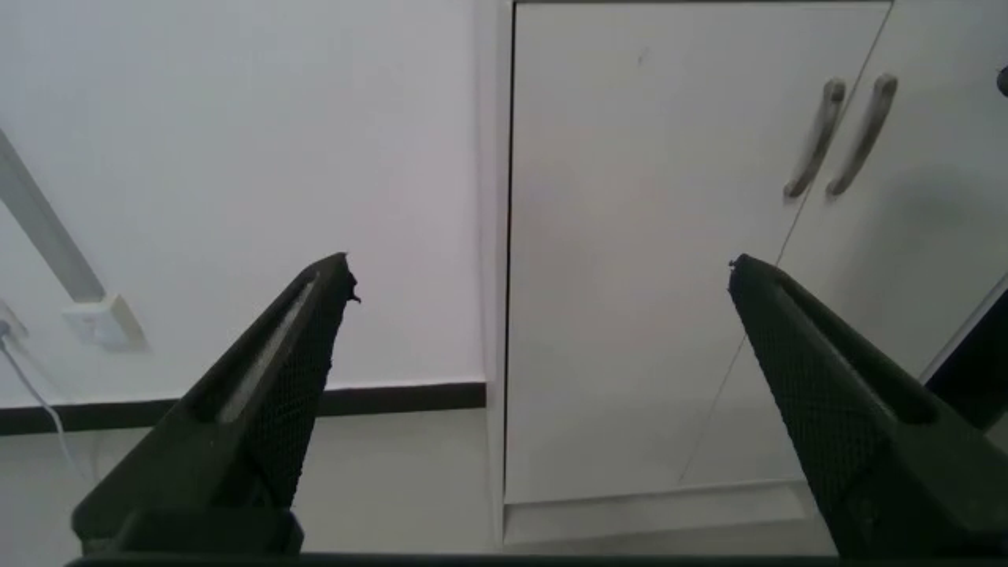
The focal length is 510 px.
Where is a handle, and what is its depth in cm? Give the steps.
Location: (835, 92)
Edges: (794, 198), (841, 79)
Size in the image = √((841 − 794)² + (198 − 79)²) = 128 px
Physical size ≈ 7.7 cm
Depth = focal length × physical size / size in the image = 510 × 7.7 / 128 = 30.7 cm
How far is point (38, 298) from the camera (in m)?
0.610
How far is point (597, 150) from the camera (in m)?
0.314
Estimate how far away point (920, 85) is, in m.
0.313
